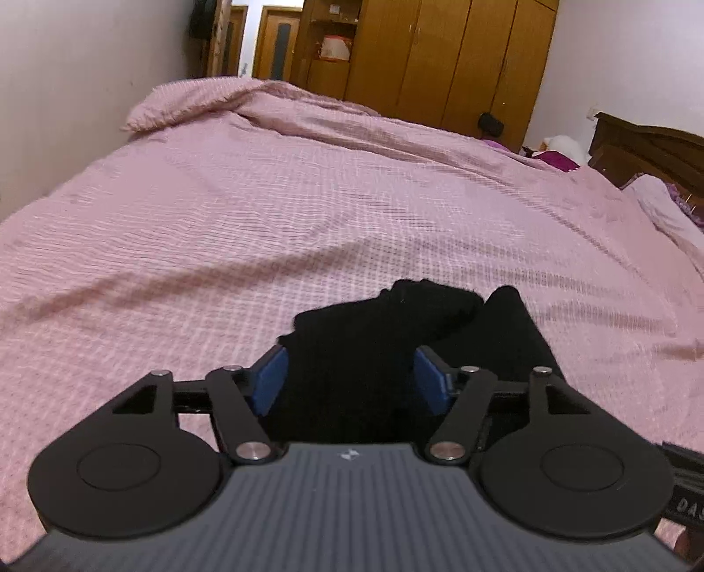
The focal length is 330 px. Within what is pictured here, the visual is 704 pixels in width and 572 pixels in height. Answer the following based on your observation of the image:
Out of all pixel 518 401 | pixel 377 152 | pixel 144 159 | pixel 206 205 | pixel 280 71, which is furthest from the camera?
pixel 280 71

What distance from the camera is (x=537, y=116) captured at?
2333 millimetres

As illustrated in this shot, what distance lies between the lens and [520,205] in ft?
2.17

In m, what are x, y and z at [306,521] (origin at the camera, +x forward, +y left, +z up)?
(0.043, 0.008, -0.039)

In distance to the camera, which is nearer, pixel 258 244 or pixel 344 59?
pixel 258 244

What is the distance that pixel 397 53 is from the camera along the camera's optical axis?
2.14 m

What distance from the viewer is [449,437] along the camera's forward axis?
0.215 feet

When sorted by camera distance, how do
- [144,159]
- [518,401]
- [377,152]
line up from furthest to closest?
[377,152]
[144,159]
[518,401]

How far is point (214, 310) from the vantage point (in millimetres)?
272

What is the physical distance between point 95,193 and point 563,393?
2.015ft

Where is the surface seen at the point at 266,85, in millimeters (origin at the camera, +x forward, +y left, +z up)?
(839, 255, 571)

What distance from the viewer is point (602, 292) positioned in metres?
0.42

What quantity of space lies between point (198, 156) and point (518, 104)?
278.0 centimetres

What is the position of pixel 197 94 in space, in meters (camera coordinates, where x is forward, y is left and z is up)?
(0.771, 0.445, 0.529)

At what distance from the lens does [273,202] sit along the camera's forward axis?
444 mm

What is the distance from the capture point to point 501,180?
0.79 m

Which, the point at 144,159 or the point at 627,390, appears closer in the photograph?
the point at 627,390

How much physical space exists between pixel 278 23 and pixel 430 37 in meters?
1.54

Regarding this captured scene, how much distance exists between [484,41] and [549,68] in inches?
26.27

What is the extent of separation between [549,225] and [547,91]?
251.5 centimetres

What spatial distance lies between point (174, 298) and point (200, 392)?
0.22 m

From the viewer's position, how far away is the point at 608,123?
1436 mm

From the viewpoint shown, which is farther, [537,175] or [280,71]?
[280,71]
